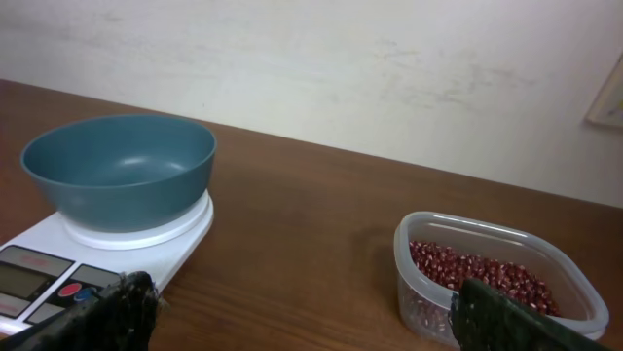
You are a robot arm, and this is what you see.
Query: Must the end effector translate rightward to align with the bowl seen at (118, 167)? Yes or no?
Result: no
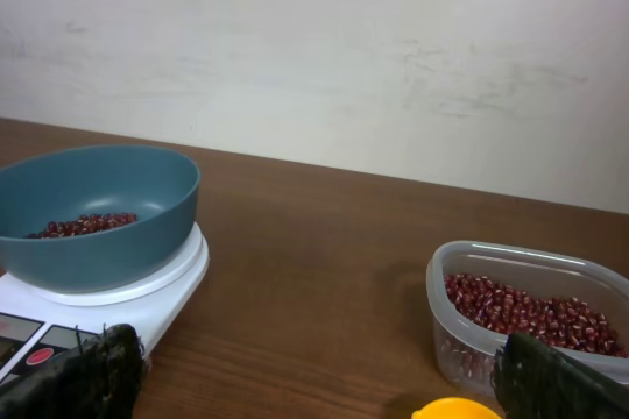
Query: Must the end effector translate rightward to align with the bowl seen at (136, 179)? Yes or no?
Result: no
